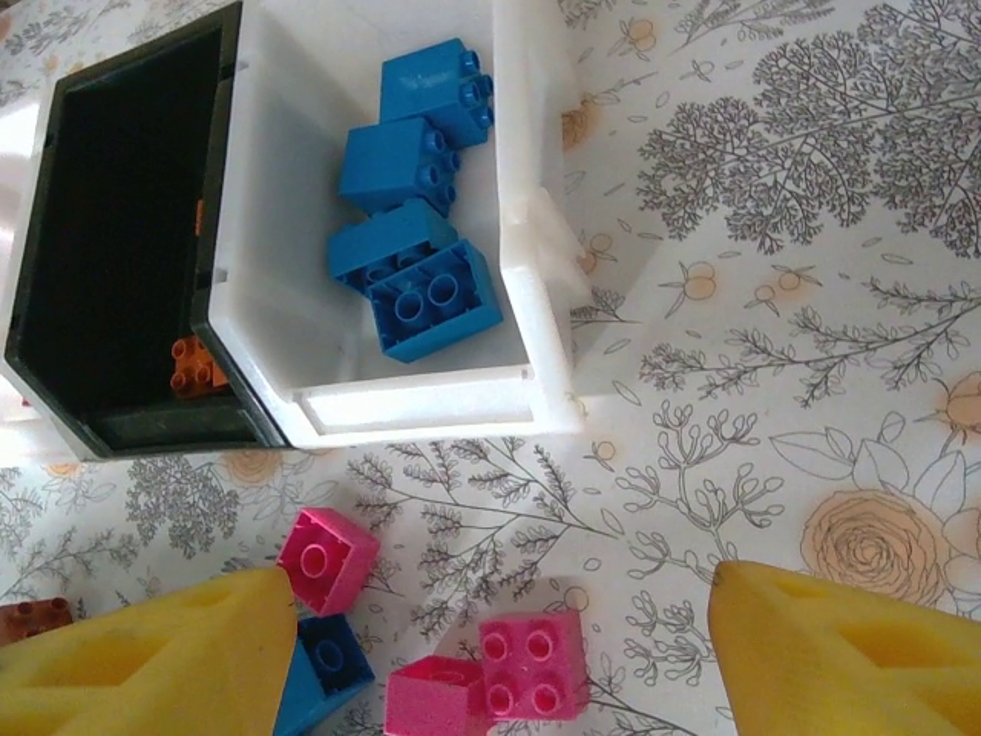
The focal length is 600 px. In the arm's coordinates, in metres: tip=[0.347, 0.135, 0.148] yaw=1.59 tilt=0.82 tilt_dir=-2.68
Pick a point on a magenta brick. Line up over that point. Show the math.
Magenta brick: at (434, 696)
Going straight down, the gripper lands at: (654, 562)
Error right in the image ≈ -0.071 m
Error up in the image ≈ -0.042 m
Image right, in the arm's axes = (cos(yaw), sin(yaw)) = (cos(1.59), sin(1.59)) = (-0.019, 1.000)
Image up, in the arm's axes = (-sin(yaw), cos(yaw)) = (-1.000, -0.019)
Move = error right × image right + error up × image up = -0.071 × (-0.019, 1.000) + (-0.042) × (-1.000, -0.019) = (0.043, -0.070) m
Goal = tip + move = (0.347, 0.135) + (0.043, -0.070) = (0.390, 0.065) m
Distance to move = √(0.043² + (-0.070)²) = 0.082 m
Lined up before the move (within 0.02 m)? 0.082 ≥ 0.02, so no
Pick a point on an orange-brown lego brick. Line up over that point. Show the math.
Orange-brown lego brick: at (25, 620)
Going straight down, the gripper lands at: (654, 562)
Error right in the image ≈ -0.310 m
Error up in the image ≈ -0.027 m
Image right, in the arm's axes = (cos(yaw), sin(yaw)) = (cos(1.59), sin(1.59)) = (-0.019, 1.000)
Image up, in the arm's axes = (-sin(yaw), cos(yaw)) = (-1.000, -0.019)
Move = error right × image right + error up × image up = -0.310 × (-0.019, 1.000) + (-0.027) × (-1.000, -0.019) = (0.033, -0.309) m
Goal = tip + move = (0.347, 0.135) + (0.033, -0.309) = (0.380, -0.174) m
Distance to move = √(0.033² + (-0.309)²) = 0.311 m
Lined up before the move (within 0.02 m)? 0.311 ≥ 0.02, so no
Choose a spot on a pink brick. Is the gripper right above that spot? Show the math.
Pink brick: at (328, 555)
Going straight down, the gripper lands at: (654, 562)
Error right in the image ≈ -0.123 m
Error up in the image ≈ 0.004 m
Image right, in the arm's axes = (cos(yaw), sin(yaw)) = (cos(1.59), sin(1.59)) = (-0.019, 1.000)
Image up, in the arm's axes = (-sin(yaw), cos(yaw)) = (-1.000, -0.019)
Move = error right × image right + error up × image up = -0.123 × (-0.019, 1.000) + 0.004 × (-1.000, -0.019) = (-0.002, -0.123) m
Goal = tip + move = (0.347, 0.135) + (-0.002, -0.123) = (0.345, 0.012) m
Distance to move = √((-0.002)² + (-0.123)²) = 0.123 m
Lined up (within 0.02 m)? 0.123 ≥ 0.02, so no
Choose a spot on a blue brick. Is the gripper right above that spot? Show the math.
Blue brick: at (437, 302)
Going straight down, the gripper lands at: (654, 562)
Error right in the image ≈ -0.072 m
Error up in the image ≈ 0.100 m
Image right, in the arm's axes = (cos(yaw), sin(yaw)) = (cos(1.59), sin(1.59)) = (-0.019, 1.000)
Image up, in the arm's axes = (-sin(yaw), cos(yaw)) = (-1.000, -0.019)
Move = error right × image right + error up × image up = -0.072 × (-0.019, 1.000) + 0.100 × (-1.000, -0.019) = (-0.099, -0.074) m
Goal = tip + move = (0.347, 0.135) + (-0.099, -0.074) = (0.248, 0.061) m
Distance to move = √((-0.099)² + (-0.074)²) = 0.124 m
Lined up (within 0.02 m)? 0.124 ≥ 0.02, so no
